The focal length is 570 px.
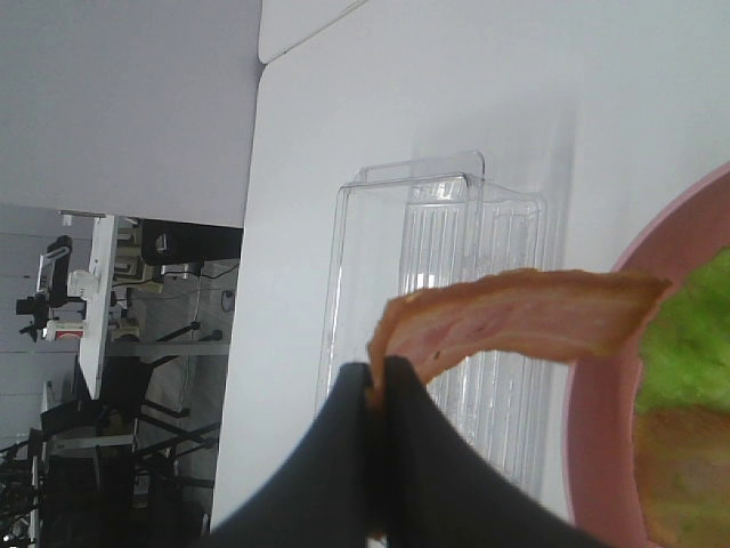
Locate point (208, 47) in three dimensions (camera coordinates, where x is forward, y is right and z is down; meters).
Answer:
(0.667, -0.182, -0.240)

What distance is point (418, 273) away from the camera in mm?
365

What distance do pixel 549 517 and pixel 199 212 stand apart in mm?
646

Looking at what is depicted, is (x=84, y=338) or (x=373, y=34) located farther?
(x=84, y=338)

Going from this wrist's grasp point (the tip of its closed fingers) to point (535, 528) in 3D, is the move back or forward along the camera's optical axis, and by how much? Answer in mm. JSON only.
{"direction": "back", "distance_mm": 59}

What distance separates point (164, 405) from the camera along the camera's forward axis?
363.2 cm

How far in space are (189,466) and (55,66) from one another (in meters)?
2.975

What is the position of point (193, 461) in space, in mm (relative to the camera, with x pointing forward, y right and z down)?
(3166, -946, 1146)

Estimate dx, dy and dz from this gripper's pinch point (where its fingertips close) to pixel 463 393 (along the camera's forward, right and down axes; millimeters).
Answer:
(196, 54, 46)

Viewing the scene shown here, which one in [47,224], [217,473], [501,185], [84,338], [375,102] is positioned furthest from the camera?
[47,224]

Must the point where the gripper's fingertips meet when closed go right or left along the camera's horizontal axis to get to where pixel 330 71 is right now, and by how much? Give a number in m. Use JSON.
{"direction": "left", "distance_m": 0.032}

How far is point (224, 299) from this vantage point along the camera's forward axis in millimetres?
3189

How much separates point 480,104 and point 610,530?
0.739ft

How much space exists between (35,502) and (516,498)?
2592mm

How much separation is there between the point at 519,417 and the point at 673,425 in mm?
99

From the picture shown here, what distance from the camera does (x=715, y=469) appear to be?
0.574 ft

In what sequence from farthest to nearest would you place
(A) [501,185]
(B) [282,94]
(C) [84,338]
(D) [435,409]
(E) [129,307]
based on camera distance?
1. (E) [129,307]
2. (C) [84,338]
3. (B) [282,94]
4. (A) [501,185]
5. (D) [435,409]

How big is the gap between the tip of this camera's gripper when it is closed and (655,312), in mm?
130

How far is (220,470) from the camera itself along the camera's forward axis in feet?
2.174

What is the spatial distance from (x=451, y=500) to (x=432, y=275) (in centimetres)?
28.6

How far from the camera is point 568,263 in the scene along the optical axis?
267mm

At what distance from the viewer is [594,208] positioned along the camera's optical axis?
25.8cm

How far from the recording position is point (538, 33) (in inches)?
11.74

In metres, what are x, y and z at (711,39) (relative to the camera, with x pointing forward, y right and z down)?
(0.220, 0.132, -0.082)

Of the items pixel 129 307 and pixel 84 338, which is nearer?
pixel 84 338

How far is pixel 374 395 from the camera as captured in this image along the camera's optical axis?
3.97 inches

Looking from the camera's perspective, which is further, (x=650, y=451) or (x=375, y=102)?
(x=375, y=102)
